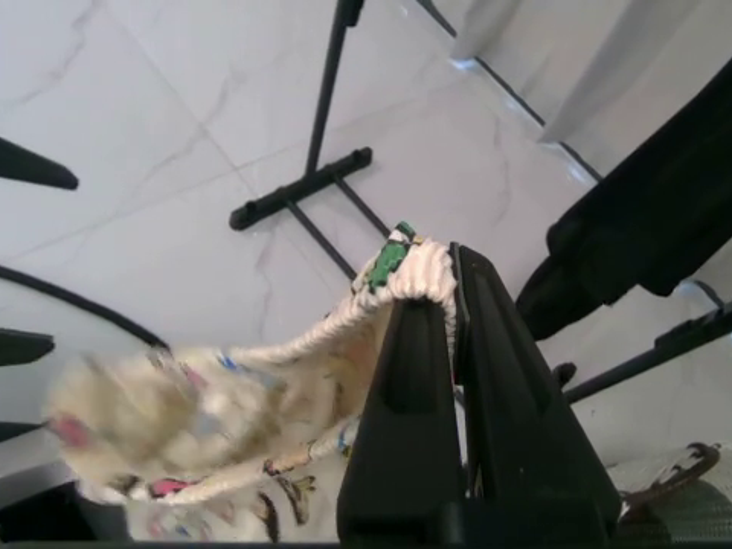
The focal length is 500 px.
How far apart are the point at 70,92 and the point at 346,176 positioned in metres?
0.64

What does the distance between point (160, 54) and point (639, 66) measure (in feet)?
3.86

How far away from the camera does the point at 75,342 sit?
36.08 inches

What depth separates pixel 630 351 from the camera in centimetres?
118.1

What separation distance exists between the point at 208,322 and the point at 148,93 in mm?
602

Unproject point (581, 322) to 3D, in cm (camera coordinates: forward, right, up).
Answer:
(120.1, 54.0, -12.0)

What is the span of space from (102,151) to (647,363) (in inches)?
44.38

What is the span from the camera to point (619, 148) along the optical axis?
4.304 ft

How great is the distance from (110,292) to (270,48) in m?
0.80

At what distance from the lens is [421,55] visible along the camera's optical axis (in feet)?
4.94

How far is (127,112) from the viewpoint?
117.1 centimetres

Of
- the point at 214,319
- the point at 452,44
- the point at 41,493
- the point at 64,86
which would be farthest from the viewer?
the point at 452,44

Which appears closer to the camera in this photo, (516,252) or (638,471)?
(638,471)

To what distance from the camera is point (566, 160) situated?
1.44 metres

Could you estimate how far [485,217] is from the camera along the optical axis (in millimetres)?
1282

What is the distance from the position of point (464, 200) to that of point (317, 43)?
2.055 ft

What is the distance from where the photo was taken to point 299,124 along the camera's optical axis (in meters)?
1.28

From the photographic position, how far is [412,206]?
1242mm

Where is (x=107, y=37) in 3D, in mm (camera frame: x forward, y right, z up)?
(1256, -631, 581)

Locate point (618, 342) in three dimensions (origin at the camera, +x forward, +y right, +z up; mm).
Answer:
(1184, 627, -169)

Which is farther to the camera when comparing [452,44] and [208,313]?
[452,44]

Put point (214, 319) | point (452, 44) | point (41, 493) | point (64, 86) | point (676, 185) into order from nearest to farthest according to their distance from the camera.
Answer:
point (676, 185) → point (41, 493) → point (214, 319) → point (64, 86) → point (452, 44)

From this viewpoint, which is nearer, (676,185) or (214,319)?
(676,185)
